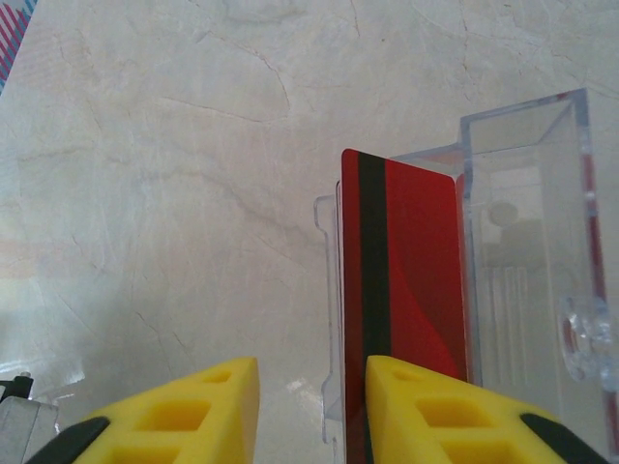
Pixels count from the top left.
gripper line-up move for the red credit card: 2.5 cm to the right / 2.4 cm up.
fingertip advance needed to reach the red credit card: 2.4 cm.
